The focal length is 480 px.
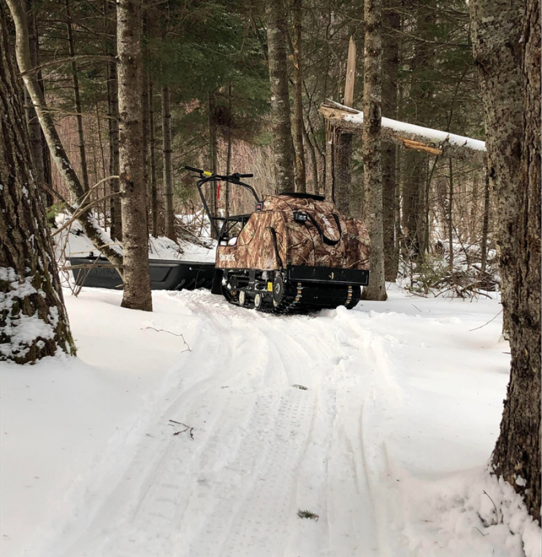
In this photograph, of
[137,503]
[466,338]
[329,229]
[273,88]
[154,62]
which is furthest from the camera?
[154,62]

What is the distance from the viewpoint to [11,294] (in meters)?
2.75

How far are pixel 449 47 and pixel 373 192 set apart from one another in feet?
13.9

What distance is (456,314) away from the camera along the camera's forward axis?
21.6ft

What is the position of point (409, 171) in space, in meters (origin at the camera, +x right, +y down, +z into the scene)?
(3.58, -2.78, 12.48)

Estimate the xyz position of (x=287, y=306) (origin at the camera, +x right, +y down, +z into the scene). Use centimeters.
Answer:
(23, 38, 659)

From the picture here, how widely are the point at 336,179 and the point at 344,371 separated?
5.97 m

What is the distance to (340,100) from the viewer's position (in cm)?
1248

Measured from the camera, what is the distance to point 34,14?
802cm

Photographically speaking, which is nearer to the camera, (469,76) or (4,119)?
(4,119)

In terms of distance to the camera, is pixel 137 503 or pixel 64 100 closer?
pixel 137 503

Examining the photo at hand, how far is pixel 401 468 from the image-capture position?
2.36 m

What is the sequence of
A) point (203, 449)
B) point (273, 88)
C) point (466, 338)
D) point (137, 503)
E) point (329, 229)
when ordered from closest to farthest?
1. point (137, 503)
2. point (203, 449)
3. point (466, 338)
4. point (329, 229)
5. point (273, 88)

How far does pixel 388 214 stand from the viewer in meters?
10.5

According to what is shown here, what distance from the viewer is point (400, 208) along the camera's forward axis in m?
15.4

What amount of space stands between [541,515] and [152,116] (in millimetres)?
12915

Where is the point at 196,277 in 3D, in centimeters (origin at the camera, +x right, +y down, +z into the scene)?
(-139, -1, 899)

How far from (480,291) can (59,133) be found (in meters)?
19.7

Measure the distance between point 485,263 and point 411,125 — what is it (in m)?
3.32

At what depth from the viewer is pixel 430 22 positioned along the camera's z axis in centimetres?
962

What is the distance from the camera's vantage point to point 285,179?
8.56 metres

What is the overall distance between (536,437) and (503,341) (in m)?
3.29

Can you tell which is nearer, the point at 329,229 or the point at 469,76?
the point at 329,229
